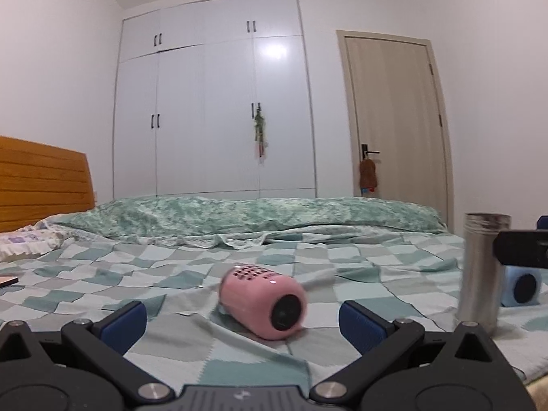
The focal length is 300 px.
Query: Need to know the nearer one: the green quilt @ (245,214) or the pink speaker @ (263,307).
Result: pink speaker
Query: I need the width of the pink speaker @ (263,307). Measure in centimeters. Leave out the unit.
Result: 8.2
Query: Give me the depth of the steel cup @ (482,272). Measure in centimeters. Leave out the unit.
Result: 27.3
